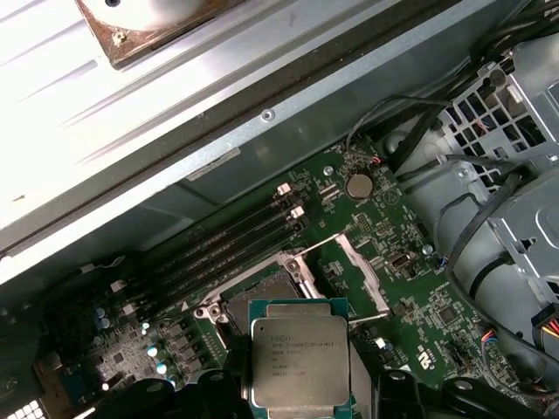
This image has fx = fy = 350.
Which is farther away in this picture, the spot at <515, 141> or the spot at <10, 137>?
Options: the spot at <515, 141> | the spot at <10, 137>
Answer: the spot at <10, 137>
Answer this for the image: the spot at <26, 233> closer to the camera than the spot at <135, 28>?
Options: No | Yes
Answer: Yes
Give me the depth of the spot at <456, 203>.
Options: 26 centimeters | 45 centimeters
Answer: 26 centimeters
